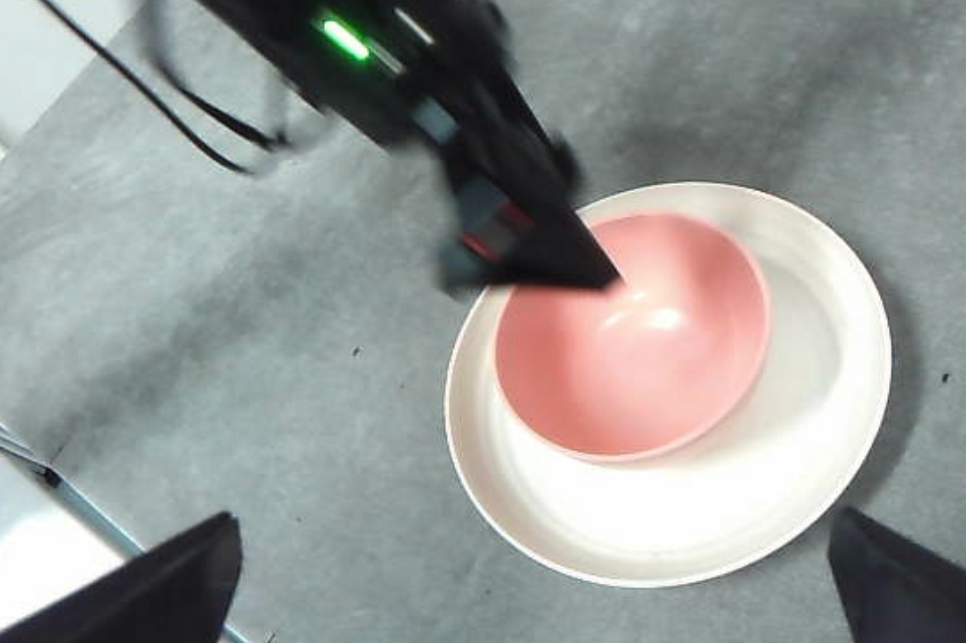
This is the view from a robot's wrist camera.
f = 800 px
Operator: The white plate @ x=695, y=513, left or right of the fingertips, and how much in meters?
Robot: Right: 0.068 metres.
Operator: Fingertips to the bowl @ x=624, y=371, what's the distance in meters?
Robot: 0.267 metres.
